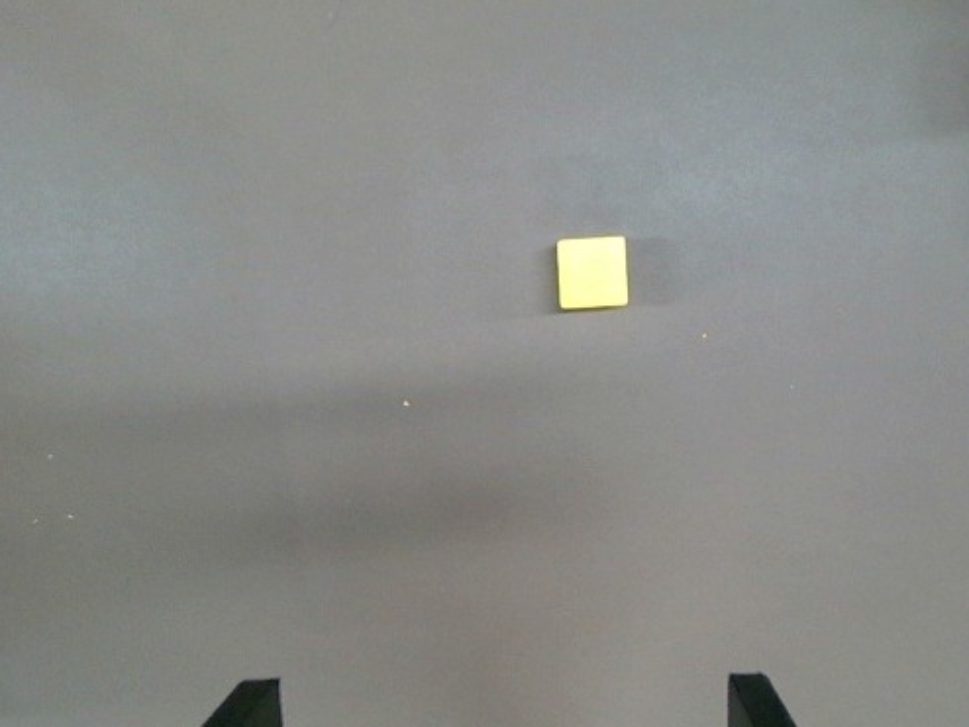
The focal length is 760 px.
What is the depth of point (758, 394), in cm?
60.7
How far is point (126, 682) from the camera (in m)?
0.69
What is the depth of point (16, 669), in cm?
68.8
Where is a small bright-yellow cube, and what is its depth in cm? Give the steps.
Position in the image: (593, 269)
Edges: (592, 238), (592, 308)
Span in the image = 308 - 238 = 70 px
True span: about 5.1 cm
Depth = focal length * true span / span in the image = 760 * 5.1 / 70 = 55.4 cm
